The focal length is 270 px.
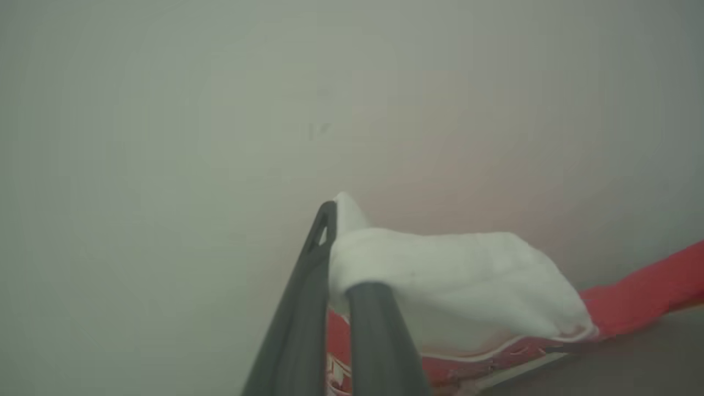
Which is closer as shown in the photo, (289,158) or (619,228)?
(289,158)

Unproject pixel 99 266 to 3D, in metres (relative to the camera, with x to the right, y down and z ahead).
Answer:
(-0.283, 0.089, 0.290)

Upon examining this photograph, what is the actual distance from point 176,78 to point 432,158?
0.260 metres

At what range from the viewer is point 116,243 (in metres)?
0.283

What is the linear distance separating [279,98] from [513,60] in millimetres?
236

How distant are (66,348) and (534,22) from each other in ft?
2.202

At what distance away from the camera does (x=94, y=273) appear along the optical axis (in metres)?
0.292

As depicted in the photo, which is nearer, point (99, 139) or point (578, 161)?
point (99, 139)

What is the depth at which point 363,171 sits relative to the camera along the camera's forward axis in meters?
0.289

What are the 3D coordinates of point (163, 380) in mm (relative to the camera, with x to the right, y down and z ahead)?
(-263, 272, 360)

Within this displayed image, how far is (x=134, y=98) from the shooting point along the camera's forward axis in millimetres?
239

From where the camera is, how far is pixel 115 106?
0.784 ft

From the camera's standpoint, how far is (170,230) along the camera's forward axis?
0.285 metres

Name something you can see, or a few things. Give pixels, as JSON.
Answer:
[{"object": "garment", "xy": [451, 275]}]

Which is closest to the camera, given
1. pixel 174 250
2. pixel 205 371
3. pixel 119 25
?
pixel 119 25

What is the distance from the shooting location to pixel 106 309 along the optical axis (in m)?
0.310

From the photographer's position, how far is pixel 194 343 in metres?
0.341

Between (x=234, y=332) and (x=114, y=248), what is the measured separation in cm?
17.1
